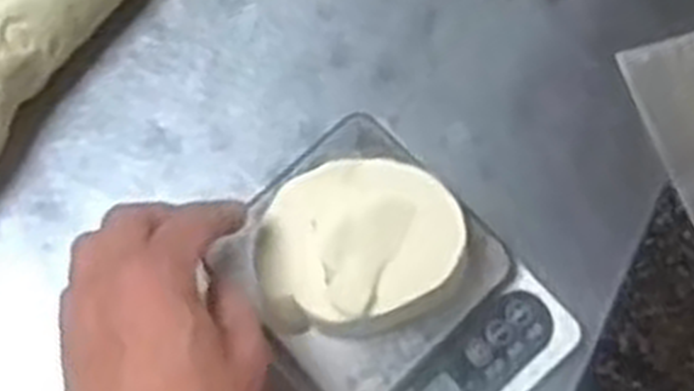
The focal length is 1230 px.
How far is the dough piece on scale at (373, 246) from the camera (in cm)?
61.6
